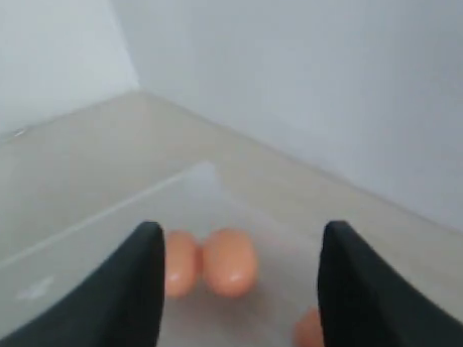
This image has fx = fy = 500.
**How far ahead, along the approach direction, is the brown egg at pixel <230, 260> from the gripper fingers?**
0.210 m

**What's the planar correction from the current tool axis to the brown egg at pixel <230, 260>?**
left: 0.008 m, then down: 0.153 m

